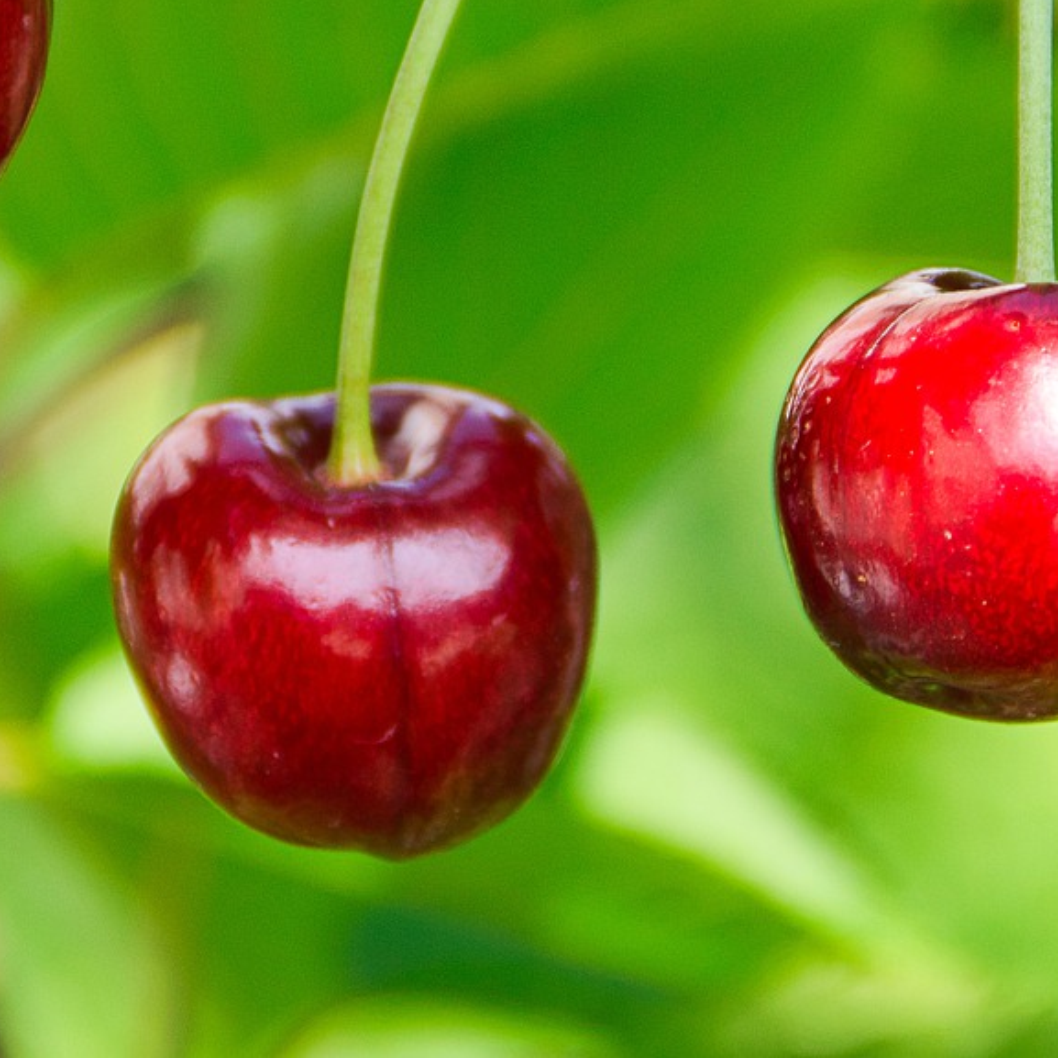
Is the breadth of the cherry seen at <358, 615> smaller than 4cm? Yes or no?
yes
Looking at this photo, what's the depth of the cherry seen at <358, 615>, in cm? Leave out the unit.
17.3
